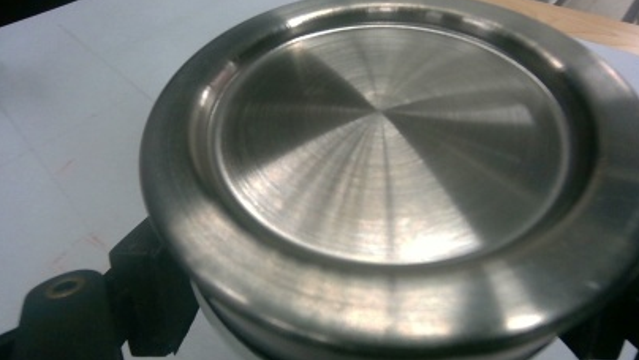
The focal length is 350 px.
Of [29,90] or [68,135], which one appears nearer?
[68,135]

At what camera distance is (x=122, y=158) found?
0.839ft

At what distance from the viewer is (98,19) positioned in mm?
401

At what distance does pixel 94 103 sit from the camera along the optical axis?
0.987ft

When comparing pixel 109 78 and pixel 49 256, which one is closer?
pixel 49 256

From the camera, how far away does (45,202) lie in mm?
235

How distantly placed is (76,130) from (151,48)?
0.401 ft

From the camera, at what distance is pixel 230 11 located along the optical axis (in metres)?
0.392

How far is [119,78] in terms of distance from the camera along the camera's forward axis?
0.323 meters

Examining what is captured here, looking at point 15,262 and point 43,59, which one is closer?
point 15,262

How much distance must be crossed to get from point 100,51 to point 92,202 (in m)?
0.207

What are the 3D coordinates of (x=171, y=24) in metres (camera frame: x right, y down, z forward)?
(-0.164, -0.173, 0.383)

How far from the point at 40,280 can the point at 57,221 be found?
40mm

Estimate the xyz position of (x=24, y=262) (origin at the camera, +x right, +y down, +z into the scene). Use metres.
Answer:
(-0.176, 0.050, 0.207)

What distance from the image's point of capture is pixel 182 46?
351mm

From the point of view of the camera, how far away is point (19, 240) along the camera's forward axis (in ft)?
0.712

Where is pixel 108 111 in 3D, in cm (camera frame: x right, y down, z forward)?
(-17.9, -5.8, 29.3)

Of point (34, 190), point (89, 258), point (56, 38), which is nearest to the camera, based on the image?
point (89, 258)

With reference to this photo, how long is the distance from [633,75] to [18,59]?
1.869 ft

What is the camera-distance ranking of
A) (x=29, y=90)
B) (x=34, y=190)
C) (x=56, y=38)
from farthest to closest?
(x=56, y=38), (x=29, y=90), (x=34, y=190)

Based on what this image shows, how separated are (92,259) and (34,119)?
171mm

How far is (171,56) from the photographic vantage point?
0.341m

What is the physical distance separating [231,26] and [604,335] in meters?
0.391
